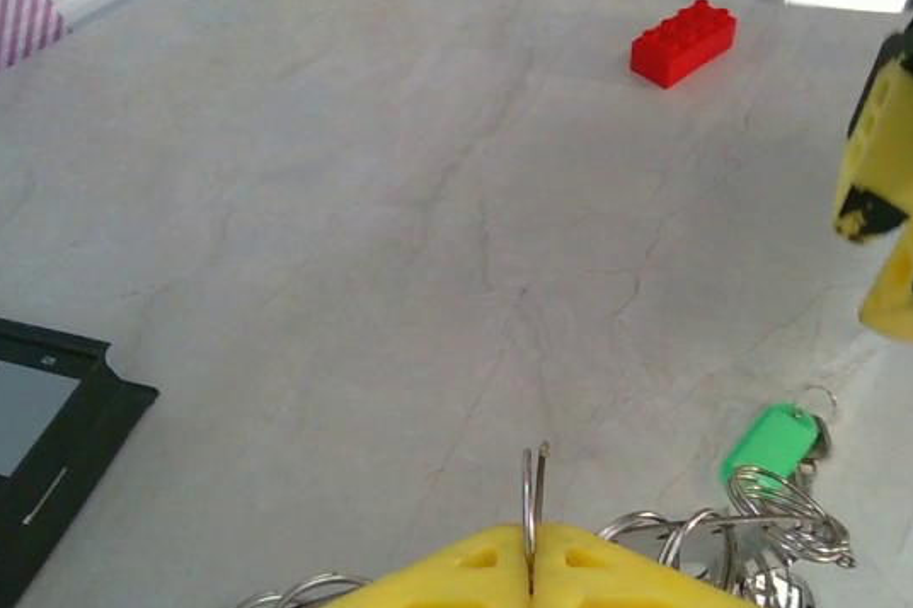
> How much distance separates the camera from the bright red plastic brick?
39.9 centimetres
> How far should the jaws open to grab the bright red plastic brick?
3.4 centimetres
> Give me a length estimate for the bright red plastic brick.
6.6 centimetres
